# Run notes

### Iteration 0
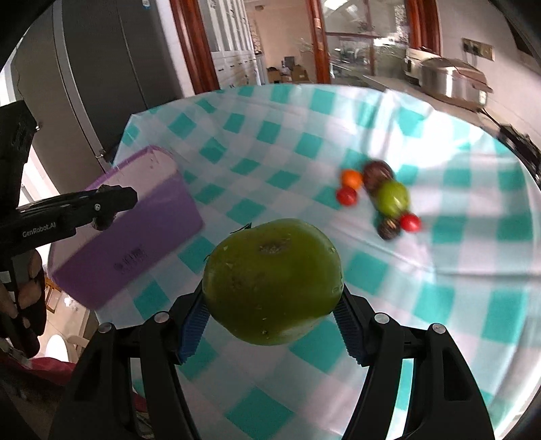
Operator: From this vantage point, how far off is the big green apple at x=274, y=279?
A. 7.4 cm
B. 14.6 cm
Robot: A
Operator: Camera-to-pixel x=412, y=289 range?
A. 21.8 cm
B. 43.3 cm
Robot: A
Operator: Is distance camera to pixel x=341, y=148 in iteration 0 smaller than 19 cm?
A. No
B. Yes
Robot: A
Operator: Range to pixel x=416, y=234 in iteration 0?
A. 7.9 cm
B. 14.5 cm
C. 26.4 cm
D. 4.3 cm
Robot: C

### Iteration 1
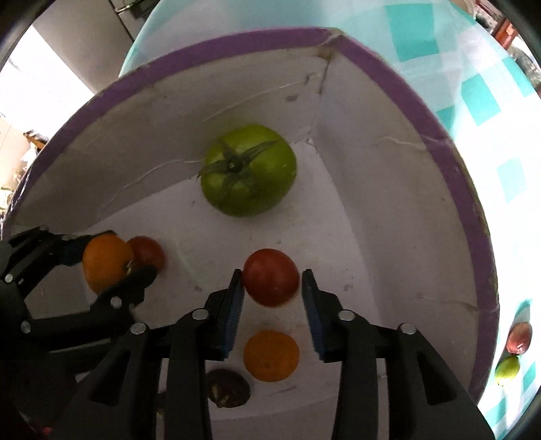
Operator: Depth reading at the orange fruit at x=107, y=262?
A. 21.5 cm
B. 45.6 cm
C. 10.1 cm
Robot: C
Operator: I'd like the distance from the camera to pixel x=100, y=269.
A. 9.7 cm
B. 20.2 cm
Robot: A
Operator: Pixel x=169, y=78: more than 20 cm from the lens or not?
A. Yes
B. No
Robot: B
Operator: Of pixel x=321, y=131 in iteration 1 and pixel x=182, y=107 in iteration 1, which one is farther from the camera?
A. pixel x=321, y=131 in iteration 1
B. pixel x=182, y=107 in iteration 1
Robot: A
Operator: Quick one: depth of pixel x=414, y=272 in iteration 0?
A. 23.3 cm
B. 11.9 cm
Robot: A
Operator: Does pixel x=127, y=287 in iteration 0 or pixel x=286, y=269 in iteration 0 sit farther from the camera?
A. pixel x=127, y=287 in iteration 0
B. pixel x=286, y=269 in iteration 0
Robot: A
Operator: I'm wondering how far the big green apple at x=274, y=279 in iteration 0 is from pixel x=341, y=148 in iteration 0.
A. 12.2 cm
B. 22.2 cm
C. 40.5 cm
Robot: C
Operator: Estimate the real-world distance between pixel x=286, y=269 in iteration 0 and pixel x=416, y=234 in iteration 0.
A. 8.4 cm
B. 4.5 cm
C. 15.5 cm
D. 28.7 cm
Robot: D
